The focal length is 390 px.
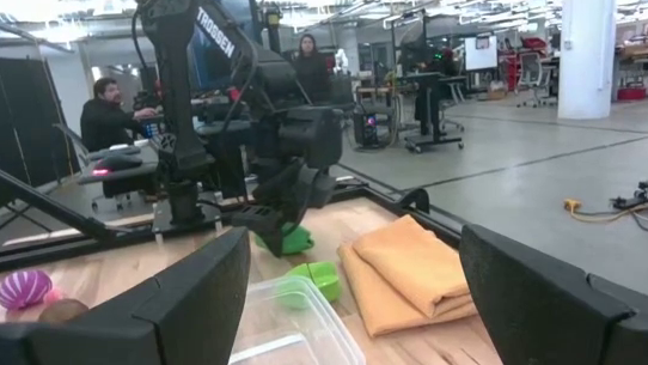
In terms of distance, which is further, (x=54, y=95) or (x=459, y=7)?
(x=459, y=7)

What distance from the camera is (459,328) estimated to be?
396mm

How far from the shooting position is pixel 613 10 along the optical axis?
4626mm

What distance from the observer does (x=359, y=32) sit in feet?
18.18

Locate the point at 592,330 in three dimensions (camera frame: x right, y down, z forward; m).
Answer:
(0.042, 0.023, 0.062)

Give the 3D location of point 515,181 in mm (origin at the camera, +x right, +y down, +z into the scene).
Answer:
(1748, -12, 3550)

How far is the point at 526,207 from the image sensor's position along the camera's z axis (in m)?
2.97

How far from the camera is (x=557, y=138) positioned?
4.78 metres

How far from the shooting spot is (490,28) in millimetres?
5898

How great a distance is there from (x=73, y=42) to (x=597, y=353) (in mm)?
6047

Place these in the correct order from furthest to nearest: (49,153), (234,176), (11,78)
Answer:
(49,153) → (11,78) → (234,176)

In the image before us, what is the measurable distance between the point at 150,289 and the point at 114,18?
589.1cm

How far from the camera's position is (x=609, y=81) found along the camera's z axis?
4877 millimetres

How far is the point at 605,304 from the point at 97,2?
19.645 ft

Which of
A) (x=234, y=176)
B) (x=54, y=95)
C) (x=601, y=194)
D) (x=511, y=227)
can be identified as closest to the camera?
(x=234, y=176)

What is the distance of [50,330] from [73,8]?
6033 mm

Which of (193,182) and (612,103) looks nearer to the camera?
(193,182)

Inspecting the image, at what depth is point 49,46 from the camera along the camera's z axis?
4655 mm

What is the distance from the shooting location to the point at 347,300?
1.525 feet

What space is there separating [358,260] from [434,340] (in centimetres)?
15.9

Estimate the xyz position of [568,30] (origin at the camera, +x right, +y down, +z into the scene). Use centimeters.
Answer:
(307.0, -190.9, 483.9)

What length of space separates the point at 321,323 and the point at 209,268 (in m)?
0.32

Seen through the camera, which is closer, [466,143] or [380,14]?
[466,143]
